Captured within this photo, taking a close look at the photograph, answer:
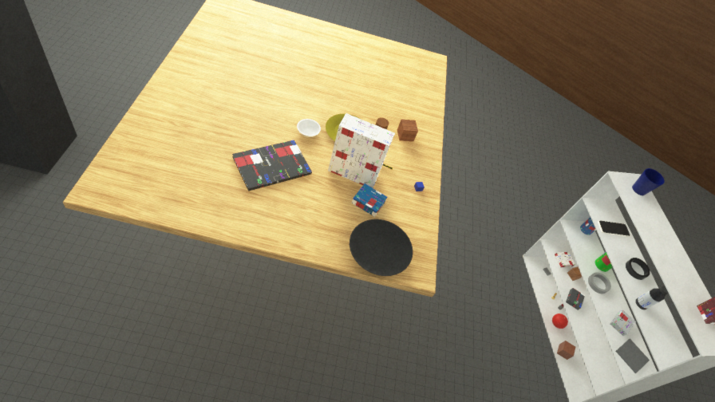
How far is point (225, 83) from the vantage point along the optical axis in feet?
5.167

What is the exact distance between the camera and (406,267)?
124.6 centimetres

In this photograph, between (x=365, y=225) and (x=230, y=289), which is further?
(x=230, y=289)

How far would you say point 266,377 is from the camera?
1.931 m

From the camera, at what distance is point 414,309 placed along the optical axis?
2268 mm

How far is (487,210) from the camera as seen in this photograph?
2.760m

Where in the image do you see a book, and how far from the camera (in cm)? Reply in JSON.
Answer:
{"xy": [271, 164], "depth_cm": 139.0}

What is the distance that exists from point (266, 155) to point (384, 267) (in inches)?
19.79

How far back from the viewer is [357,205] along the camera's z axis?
137.7cm

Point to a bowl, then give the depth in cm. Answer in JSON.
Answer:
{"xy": [381, 247], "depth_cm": 130.6}

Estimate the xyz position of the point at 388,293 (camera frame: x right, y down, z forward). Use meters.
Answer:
(0.155, 0.468, 2.287)

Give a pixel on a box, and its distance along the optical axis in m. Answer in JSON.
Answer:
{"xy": [360, 150], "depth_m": 1.326}

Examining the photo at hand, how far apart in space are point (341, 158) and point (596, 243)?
1.562 m

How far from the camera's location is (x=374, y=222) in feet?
4.338

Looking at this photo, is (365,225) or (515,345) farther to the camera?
(515,345)

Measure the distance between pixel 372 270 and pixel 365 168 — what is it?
0.319 metres

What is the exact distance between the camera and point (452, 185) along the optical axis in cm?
282.3

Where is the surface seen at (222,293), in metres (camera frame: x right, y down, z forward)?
(-0.627, 0.431, 2.105)

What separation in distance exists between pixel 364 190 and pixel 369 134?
0.607 feet

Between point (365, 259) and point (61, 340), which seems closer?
point (365, 259)

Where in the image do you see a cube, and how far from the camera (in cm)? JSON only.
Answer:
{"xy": [407, 130], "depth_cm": 155.2}
